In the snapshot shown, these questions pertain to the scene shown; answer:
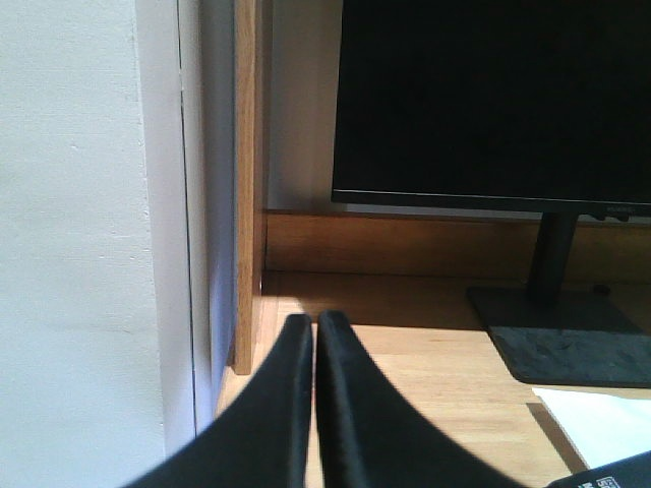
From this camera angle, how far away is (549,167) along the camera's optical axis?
44.5 cm

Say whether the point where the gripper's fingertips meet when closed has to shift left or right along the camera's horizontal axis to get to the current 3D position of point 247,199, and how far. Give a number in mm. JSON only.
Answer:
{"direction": "left", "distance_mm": 51}

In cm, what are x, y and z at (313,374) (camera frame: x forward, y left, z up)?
(9.8, 0.0, -2.9)

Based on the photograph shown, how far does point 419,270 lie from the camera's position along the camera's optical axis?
0.669 metres

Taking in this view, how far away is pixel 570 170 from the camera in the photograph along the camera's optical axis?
1.464ft

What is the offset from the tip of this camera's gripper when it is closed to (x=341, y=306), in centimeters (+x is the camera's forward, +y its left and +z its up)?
(46.8, -3.3, -6.8)

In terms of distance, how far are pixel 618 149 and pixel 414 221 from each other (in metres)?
0.251

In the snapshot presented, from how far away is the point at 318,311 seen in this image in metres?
0.574

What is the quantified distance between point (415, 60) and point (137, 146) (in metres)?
0.233

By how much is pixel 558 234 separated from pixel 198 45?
0.432 m

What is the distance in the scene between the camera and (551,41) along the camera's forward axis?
0.412m

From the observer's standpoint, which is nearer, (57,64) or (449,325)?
(57,64)

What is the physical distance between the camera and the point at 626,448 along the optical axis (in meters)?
0.375

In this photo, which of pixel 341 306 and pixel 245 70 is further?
pixel 341 306

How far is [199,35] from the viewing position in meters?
0.468

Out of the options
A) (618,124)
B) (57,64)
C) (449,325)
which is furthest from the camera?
(449,325)

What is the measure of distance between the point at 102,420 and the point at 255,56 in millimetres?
341

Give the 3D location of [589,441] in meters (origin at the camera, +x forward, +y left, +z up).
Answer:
(0.377, -0.207, -0.164)

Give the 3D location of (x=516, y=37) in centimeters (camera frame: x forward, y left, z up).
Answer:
(41.1, -16.6, 15.2)

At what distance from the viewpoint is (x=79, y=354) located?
0.422 m

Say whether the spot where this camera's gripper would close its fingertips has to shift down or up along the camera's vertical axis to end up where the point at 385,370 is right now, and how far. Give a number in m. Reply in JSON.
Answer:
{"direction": "down", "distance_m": 0.109}

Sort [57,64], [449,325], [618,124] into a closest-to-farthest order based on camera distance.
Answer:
[57,64] < [618,124] < [449,325]

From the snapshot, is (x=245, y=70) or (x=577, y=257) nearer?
(x=245, y=70)

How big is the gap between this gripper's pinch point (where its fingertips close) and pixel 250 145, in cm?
27.4

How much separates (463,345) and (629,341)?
177mm

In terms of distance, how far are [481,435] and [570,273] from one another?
0.356 meters

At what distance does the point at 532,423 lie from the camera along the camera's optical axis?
420mm
